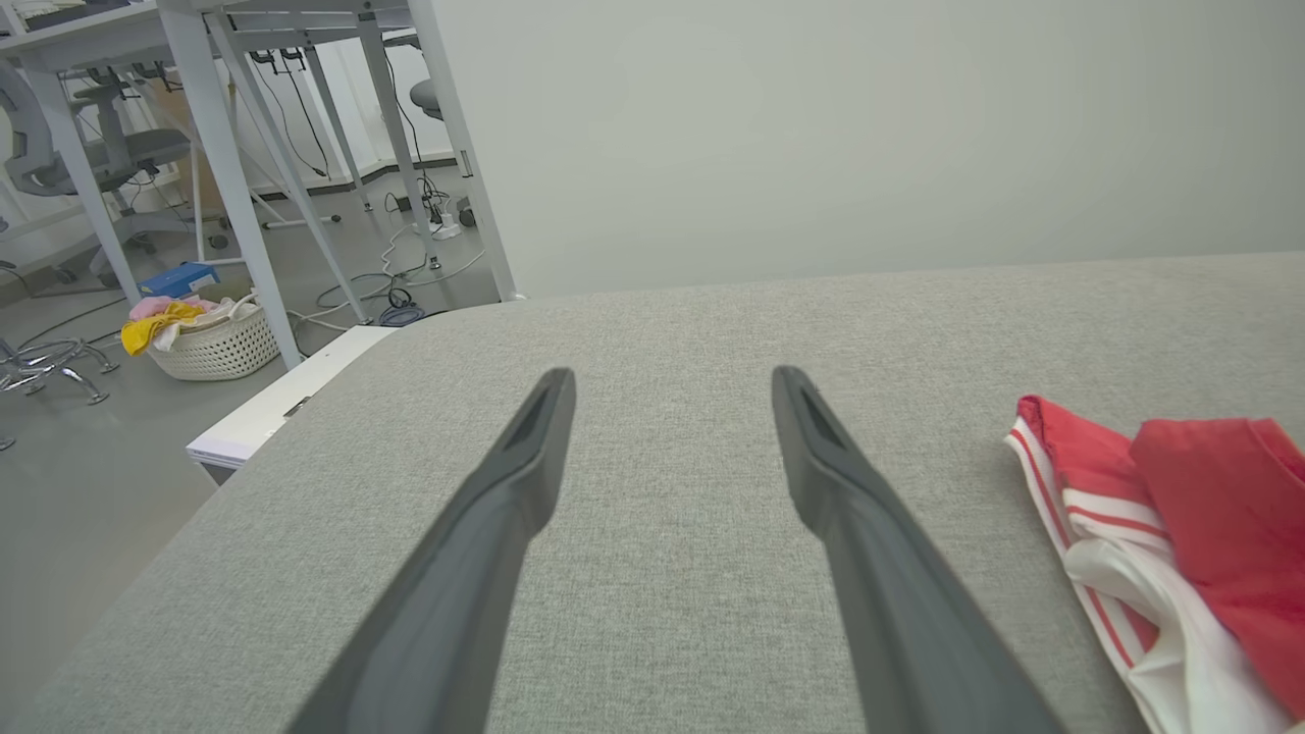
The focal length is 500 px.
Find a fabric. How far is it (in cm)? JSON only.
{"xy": [1176, 653], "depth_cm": 14.9}
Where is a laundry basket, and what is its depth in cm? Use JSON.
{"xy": [224, 350], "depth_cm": 110.8}
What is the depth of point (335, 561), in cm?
24.7
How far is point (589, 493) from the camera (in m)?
0.256
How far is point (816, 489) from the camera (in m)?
0.082
